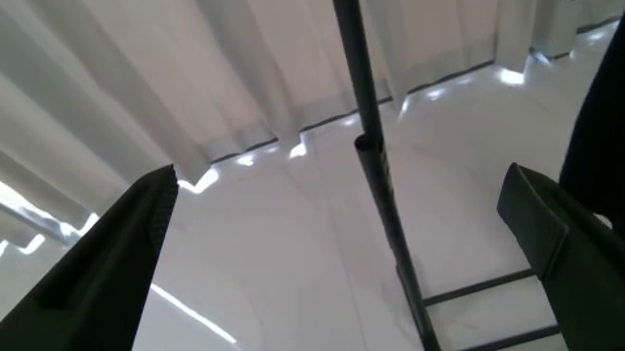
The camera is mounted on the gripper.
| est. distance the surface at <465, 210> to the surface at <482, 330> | 0.3 m |
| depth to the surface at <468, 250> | 1.1 m |
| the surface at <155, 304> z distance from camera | 1.3 m |
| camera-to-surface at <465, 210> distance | 1.2 m |
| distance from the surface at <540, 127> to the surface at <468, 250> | 0.5 m |
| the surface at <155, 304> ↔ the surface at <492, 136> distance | 1.2 m |
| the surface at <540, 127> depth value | 1.3 m |
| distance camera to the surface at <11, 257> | 1.6 m |
